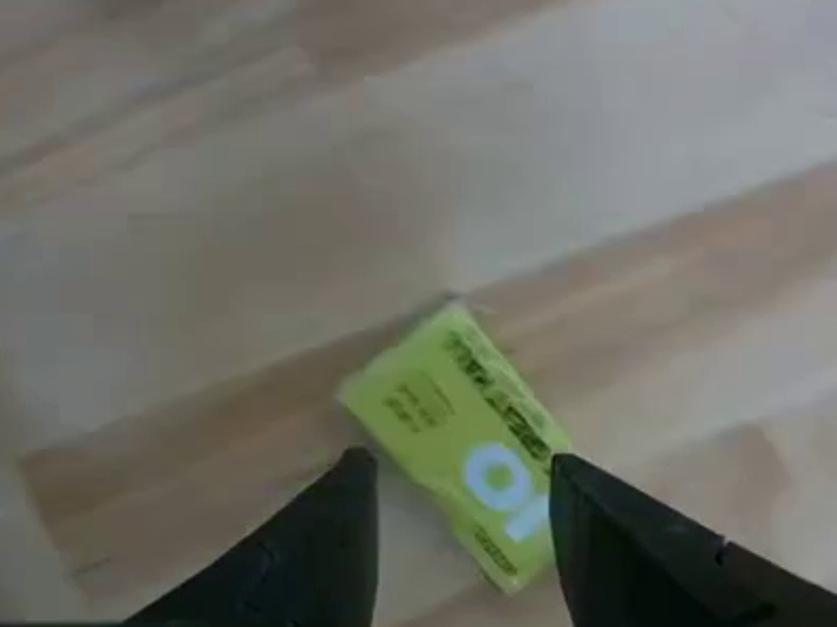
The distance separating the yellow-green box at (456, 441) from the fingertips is 0.031 metres.
